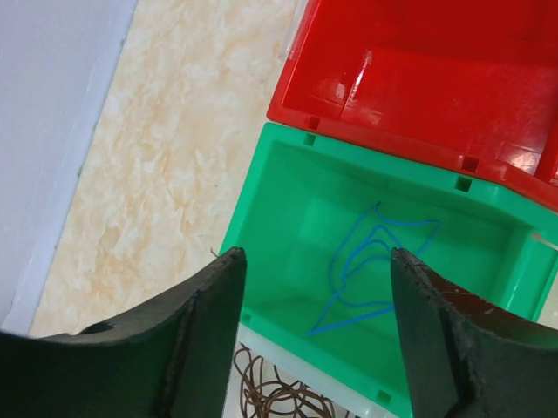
Depth of the surface at x=473, y=303 from the viewer?
A: 56 millimeters B: 85 millimeters C: 128 millimeters
B: 85 millimeters

camera to the surface at x=50, y=148 distance pls
A: 908 millimeters B: 456 millimeters C: 643 millimeters
B: 456 millimeters

nearer the camera? the surface at x=500, y=287 or the surface at x=441, y=28
A: the surface at x=500, y=287 B: the surface at x=441, y=28
A: the surface at x=500, y=287

how far is the surface at x=473, y=303 from the surface at x=188, y=240 in real life
A: 305 millimeters B: 494 millimeters C: 116 millimeters D: 189 millimeters
A: 305 millimeters

Give me the direct distance from the surface at x=391, y=30 to the surface at x=441, y=28.
A: 54 millimeters B: 38 millimeters
B: 38 millimeters

Where along the depth axis is the surface at x=293, y=255, counting from the camera?
A: 651 millimeters B: 297 millimeters C: 1427 millimeters D: 136 millimeters
B: 297 millimeters

